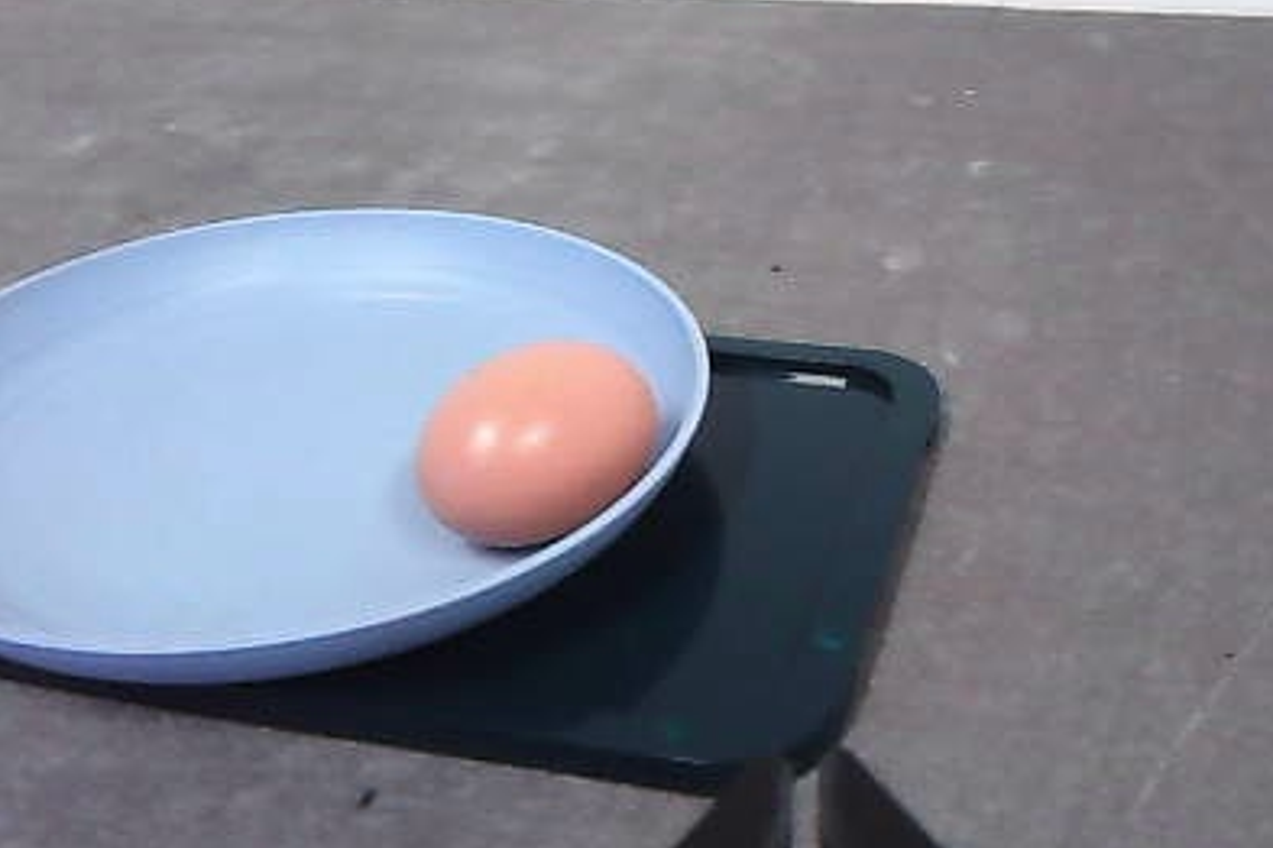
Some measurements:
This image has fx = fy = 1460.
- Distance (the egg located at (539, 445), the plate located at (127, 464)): 120 millimetres.
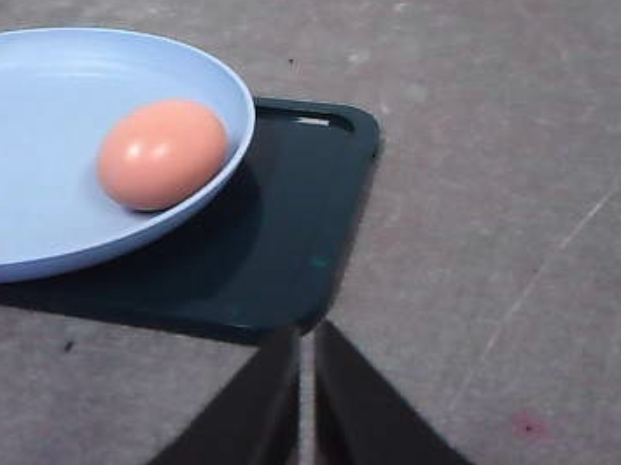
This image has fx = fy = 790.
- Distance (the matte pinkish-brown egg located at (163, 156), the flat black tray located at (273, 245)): 57 millimetres.
